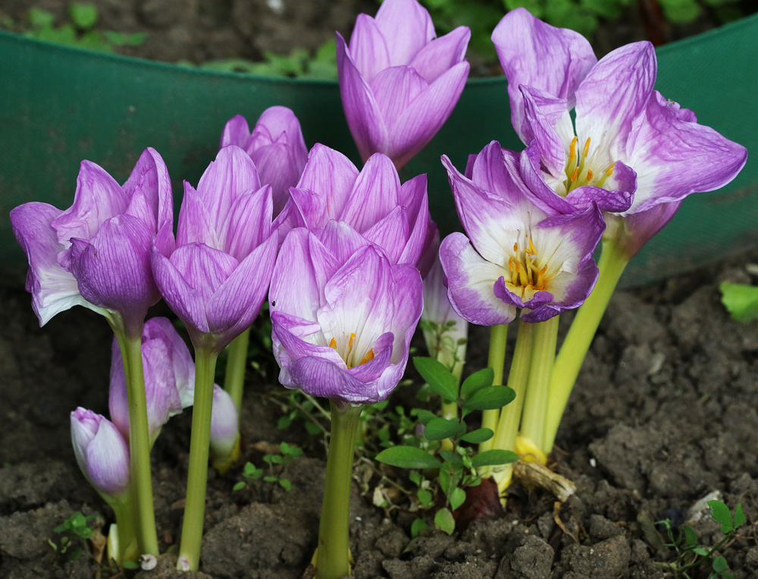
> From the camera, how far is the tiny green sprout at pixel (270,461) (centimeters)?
45.7 cm
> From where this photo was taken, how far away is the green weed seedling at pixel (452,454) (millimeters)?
421 mm
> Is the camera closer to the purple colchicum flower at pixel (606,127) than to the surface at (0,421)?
Yes
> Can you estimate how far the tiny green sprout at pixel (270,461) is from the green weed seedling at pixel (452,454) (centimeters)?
7.0 cm
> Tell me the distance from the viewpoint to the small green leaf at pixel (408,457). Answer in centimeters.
41.1 cm
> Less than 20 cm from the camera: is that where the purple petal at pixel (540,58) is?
No
